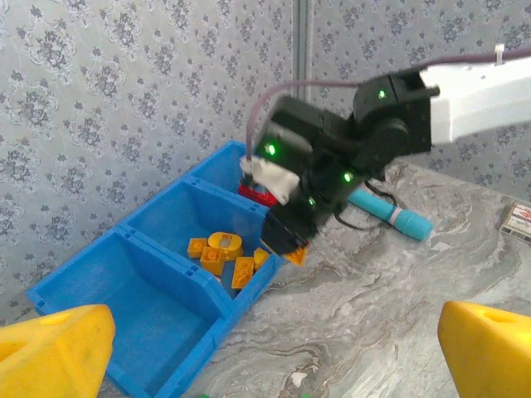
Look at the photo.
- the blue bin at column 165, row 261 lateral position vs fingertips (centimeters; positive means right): -15
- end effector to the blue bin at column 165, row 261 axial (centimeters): 31
